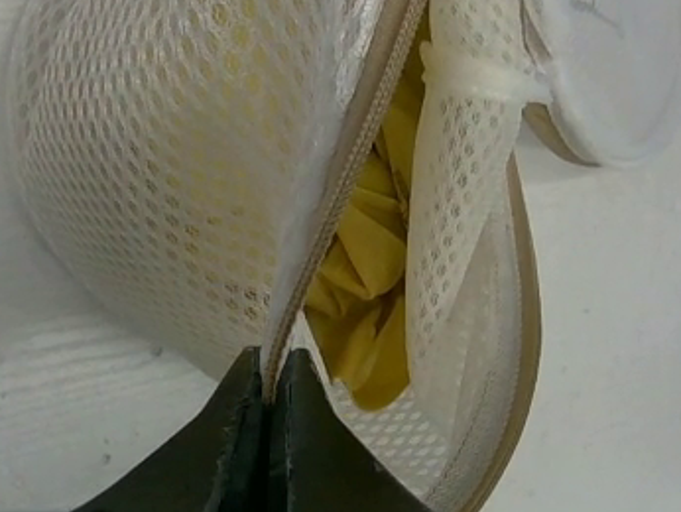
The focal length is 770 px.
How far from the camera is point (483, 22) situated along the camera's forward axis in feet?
0.614

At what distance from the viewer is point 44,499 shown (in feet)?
0.760

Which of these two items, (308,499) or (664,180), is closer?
(308,499)

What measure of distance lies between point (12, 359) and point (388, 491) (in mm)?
171

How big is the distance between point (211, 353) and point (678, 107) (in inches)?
10.65

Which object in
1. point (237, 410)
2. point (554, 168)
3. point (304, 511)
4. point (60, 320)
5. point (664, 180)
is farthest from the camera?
point (664, 180)

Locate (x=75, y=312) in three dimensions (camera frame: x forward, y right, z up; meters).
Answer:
(0.228, -0.079, -0.017)

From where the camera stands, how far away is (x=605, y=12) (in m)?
0.322

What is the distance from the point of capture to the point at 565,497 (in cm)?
35.3

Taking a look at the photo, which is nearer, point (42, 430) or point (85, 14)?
point (85, 14)

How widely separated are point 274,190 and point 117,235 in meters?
0.055

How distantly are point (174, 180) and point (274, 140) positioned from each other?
0.029 m

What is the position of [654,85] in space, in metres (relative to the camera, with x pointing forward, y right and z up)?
(0.344, 0.141, 0.077)

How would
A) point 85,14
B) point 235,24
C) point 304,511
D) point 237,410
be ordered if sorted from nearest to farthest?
point 304,511
point 237,410
point 235,24
point 85,14

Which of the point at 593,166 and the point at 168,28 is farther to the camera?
the point at 593,166

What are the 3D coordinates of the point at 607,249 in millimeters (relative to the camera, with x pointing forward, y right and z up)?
(342, 118, 3)

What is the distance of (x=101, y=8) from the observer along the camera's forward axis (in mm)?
163

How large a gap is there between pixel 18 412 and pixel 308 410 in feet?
0.487

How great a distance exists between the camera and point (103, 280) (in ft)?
0.668

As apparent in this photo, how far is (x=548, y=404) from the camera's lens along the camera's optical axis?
33.7 cm

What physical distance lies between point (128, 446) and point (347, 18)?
0.167m

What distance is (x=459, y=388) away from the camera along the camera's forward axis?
20.3cm

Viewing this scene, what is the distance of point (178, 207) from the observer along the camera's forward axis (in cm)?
16.2
